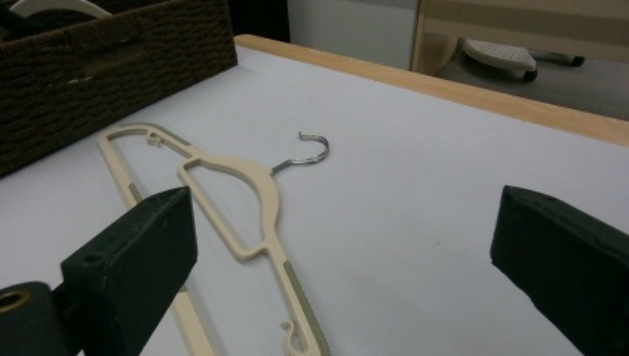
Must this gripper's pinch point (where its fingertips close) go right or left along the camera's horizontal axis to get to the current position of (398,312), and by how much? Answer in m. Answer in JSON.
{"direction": "right", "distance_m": 0.049}

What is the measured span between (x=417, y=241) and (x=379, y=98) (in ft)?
0.77

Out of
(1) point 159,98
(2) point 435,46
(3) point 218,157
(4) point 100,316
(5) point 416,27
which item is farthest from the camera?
(2) point 435,46

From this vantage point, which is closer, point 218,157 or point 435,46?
point 218,157

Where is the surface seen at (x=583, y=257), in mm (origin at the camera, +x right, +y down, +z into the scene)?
(56, 17, 66)

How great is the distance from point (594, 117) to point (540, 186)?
0.19m

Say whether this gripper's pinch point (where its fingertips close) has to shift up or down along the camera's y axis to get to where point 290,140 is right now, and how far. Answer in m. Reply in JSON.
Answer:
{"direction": "up", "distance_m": 0.050}

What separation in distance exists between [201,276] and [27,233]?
0.18 meters

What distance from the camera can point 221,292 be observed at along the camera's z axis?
0.24 m

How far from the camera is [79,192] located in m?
0.34

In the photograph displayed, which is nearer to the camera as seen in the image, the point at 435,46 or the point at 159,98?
the point at 159,98

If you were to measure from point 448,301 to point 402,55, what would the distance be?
147.5cm

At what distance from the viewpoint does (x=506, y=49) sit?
66.01 inches

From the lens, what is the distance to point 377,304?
0.22m

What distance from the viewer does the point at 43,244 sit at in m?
0.29

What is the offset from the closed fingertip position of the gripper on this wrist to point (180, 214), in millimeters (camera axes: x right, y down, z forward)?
(-43, 3, -30)

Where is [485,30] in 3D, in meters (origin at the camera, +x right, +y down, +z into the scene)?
(0.681, -0.584, 1.268)

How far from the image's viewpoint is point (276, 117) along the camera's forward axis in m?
0.42

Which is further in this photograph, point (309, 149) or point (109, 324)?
point (309, 149)

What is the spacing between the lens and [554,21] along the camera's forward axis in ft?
3.67

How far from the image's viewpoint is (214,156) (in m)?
0.36

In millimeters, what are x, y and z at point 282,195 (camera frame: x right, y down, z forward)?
(-30, 17, 312)

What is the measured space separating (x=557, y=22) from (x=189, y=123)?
51.67 inches

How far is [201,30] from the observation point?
1.557 ft

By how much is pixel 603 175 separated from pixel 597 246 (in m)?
0.32

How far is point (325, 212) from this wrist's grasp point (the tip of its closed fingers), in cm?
18.0

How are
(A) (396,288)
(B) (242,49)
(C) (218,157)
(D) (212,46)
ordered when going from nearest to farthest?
(A) (396,288), (C) (218,157), (D) (212,46), (B) (242,49)
